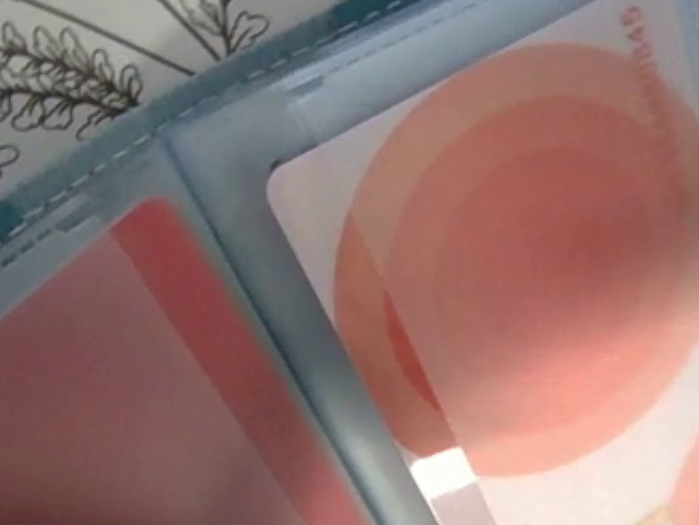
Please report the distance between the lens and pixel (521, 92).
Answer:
Pixel (521, 92) sits about 105 mm away.
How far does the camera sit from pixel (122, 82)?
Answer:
103 mm, roughly.
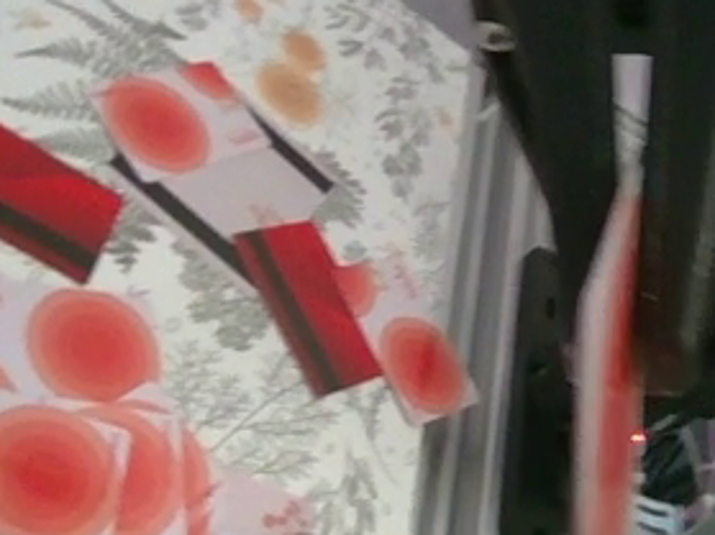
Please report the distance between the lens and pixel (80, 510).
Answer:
Pixel (80, 510) sits about 393 mm away.
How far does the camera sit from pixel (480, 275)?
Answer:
609 mm, roughly.
